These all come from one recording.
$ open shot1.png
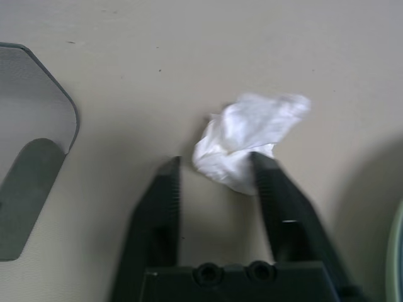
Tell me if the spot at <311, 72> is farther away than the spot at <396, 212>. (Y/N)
Y
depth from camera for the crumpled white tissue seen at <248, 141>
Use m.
The camera depth at the crumpled white tissue seen at <248, 141> is 0.115 m.
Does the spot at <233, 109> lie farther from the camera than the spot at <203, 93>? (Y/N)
N
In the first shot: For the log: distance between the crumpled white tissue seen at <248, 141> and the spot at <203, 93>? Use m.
The crumpled white tissue seen at <248, 141> and the spot at <203, 93> sit about 0.045 m from each other.
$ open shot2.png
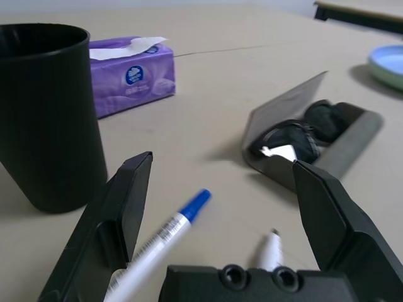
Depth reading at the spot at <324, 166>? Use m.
The distance between the camera and the spot at <324, 166> comes out to 0.208 m.
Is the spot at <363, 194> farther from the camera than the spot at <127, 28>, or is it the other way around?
Of the spot at <363, 194> and the spot at <127, 28>, the one sitting further away is the spot at <127, 28>.
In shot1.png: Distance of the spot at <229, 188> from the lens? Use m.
The camera sees the spot at <229, 188> at a depth of 0.116 m.
